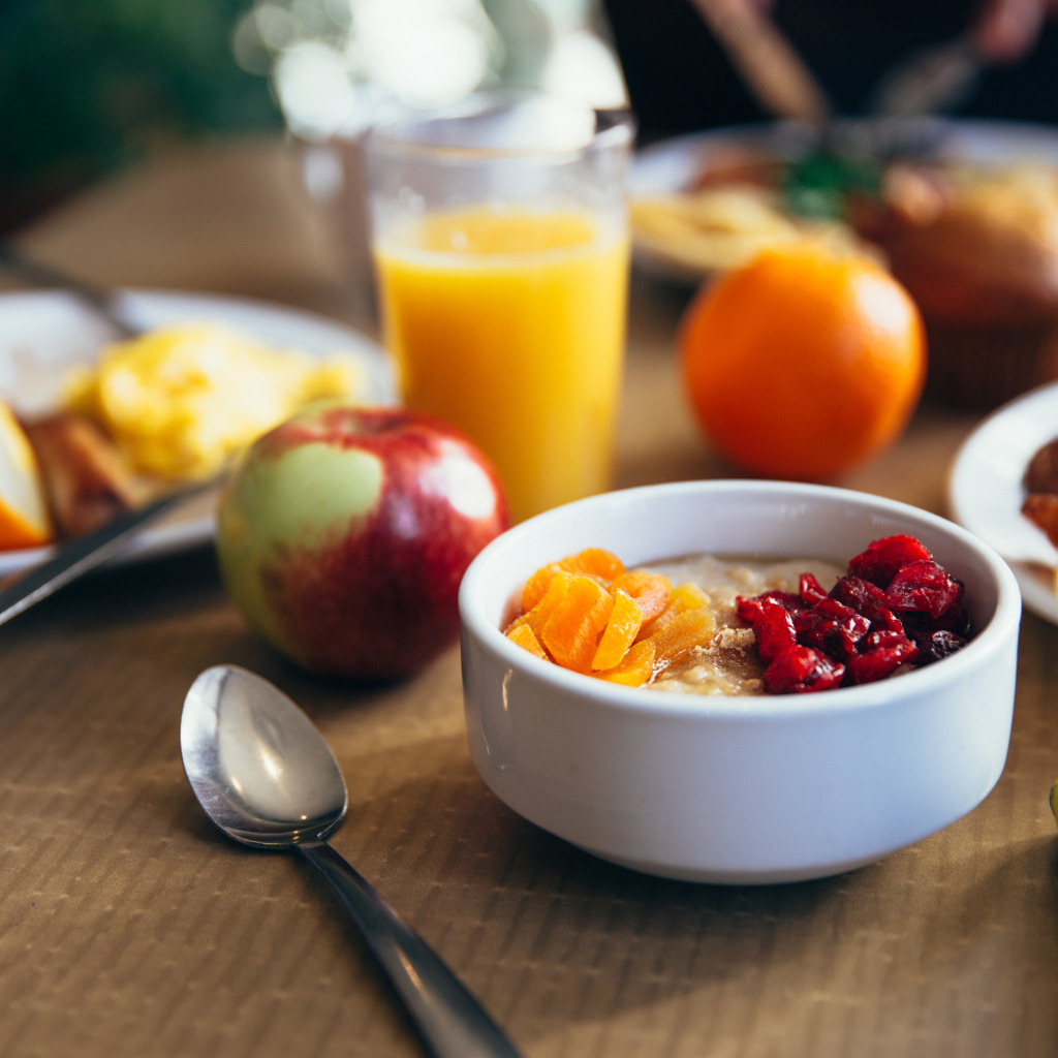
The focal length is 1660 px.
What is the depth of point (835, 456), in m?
0.535
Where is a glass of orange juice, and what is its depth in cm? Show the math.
Location: (510, 282)
Endpoints: (478, 101), (545, 508)
Size in the image = sqrt((545 - 478)^2 + (508 - 101)^2) = 412 px
True size: about 12.8 cm
Distance from the camera = focal length * true size / size in the image = 1660 * 12.8 / 412 = 51.6 cm
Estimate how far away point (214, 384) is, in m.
0.558
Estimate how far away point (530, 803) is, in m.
0.363
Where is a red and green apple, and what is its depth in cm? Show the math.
Location: (356, 537)
Endpoints: (251, 624), (469, 442)
Size in the image = sqrt((469 - 251)^2 + (624 - 442)^2) = 284 px
True size: about 7.4 cm
Distance from the camera = focal length * true size / size in the image = 1660 * 7.4 / 284 = 43.3 cm
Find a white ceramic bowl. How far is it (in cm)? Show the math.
Location: (725, 744)
Endpoints: (464, 689), (1009, 714)
Size in the image = sqrt((1009 - 464)^2 + (714 - 689)^2) = 546 px
True size: about 11.5 cm
Distance from the camera = focal length * true size / size in the image = 1660 * 11.5 / 546 = 35.0 cm
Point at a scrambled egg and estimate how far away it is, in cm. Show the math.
Location: (200, 394)
Endpoints: (71, 408), (363, 379)
Size in the image = sqrt((363 - 71)^2 + (408 - 379)^2) = 293 px
True size: about 9.9 cm
Distance from the camera = focal length * true size / size in the image = 1660 * 9.9 / 293 = 56.1 cm
